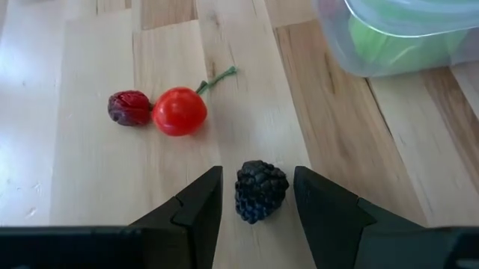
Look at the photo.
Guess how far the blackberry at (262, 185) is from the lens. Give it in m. Around 0.098 metres.
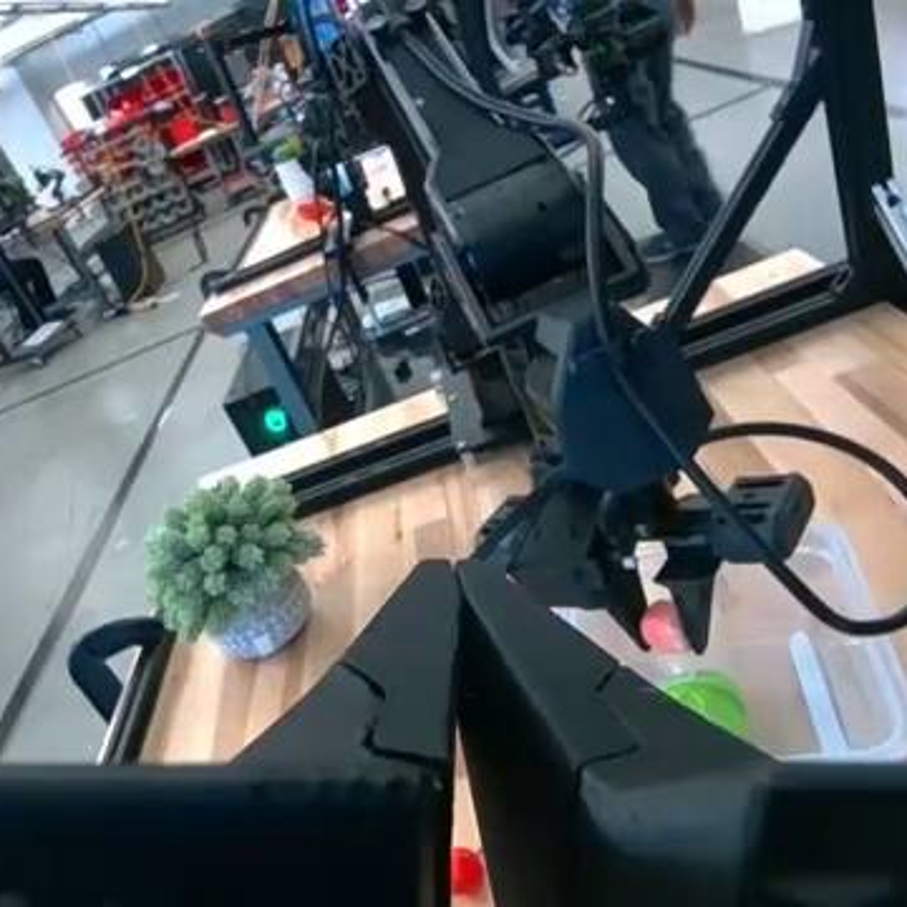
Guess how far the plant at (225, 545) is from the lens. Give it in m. Around 0.613 metres.
